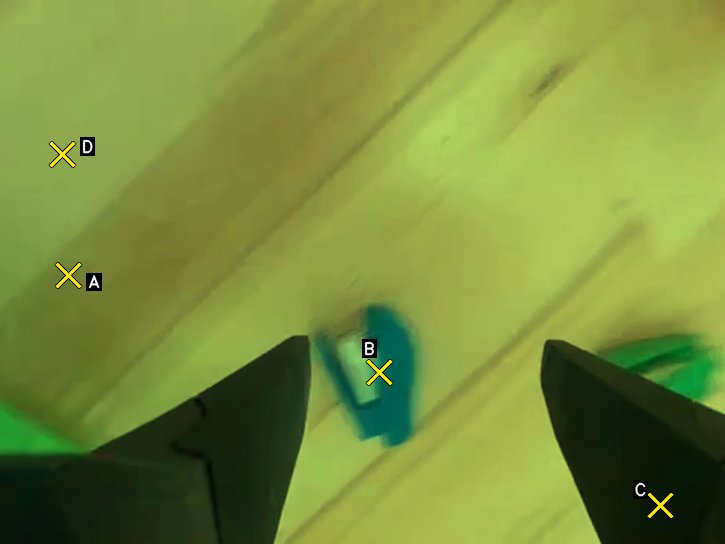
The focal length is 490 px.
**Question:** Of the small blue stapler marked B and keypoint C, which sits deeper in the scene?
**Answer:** the small blue stapler marked B

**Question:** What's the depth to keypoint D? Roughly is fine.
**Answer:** 12 cm

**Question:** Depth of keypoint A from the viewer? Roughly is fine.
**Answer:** 13 cm

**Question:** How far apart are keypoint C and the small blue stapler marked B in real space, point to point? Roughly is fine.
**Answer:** 8 cm

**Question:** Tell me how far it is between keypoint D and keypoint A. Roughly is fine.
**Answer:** 3 cm

